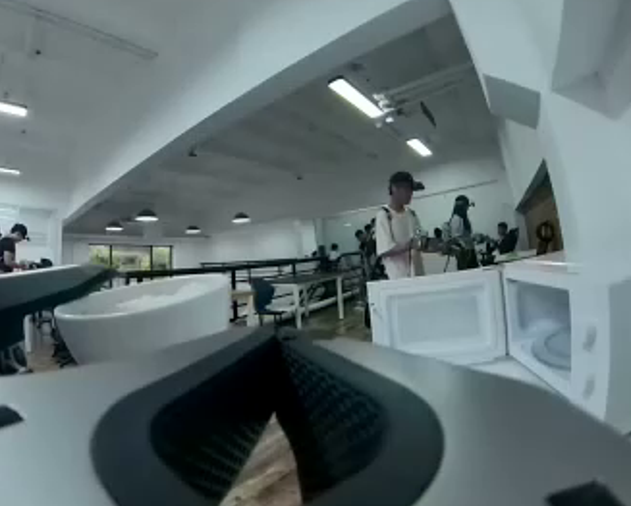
Which of the spot at pixel (x=137, y=93) and the bowl at (x=141, y=317) is at the front, depth-wise?
Options: the bowl at (x=141, y=317) | the spot at pixel (x=137, y=93)
the bowl at (x=141, y=317)
Check whether the spot at pixel (x=473, y=327) lies at a greater depth than the spot at pixel (x=178, y=257).
Options: Yes | No
No
What's the distance from my viewpoint to the spot at pixel (x=319, y=6)?
Options: 1.18m | 2.43m
1.18m
What depth does the camera see the spot at pixel (x=388, y=292) at?
Options: 0.41m | 0.79m | 1.50m
0.79m
I'd like to know which is nearer the camera: the spot at pixel (x=184, y=87) or the spot at pixel (x=286, y=132).
Options: the spot at pixel (x=286, y=132) | the spot at pixel (x=184, y=87)
the spot at pixel (x=184, y=87)
The bowl at (x=141, y=317) is how far from the spot at pixel (x=319, y=6)?
Options: 3.56m | 1.68m
1.68m
